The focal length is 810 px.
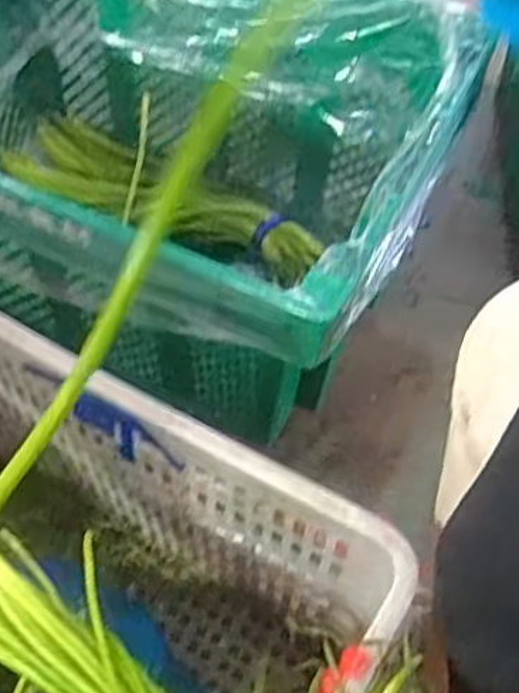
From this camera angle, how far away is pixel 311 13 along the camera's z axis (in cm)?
89.5

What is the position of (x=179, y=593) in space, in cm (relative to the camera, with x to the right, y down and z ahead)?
(-9.1, 28.4, 89.1)

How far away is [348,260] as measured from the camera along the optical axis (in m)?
0.670

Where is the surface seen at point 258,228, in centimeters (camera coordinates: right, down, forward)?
(-0.3, -13.3, 101.7)

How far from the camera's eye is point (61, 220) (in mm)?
713

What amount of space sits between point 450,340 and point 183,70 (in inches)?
18.95

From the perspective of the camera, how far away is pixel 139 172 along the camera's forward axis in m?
1.075

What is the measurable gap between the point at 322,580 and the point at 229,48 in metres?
0.584

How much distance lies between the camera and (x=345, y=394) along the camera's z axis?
107.4cm

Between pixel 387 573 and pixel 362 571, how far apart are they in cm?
3.0

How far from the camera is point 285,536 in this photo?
0.700 meters

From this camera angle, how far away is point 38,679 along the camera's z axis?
0.507 meters

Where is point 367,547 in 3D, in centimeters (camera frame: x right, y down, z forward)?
(8.7, 16.3, 63.5)

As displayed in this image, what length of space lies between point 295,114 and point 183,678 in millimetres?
647

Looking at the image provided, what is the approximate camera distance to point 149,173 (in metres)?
1.080

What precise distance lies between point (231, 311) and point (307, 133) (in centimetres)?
39.8

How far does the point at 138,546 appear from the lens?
91.3 centimetres
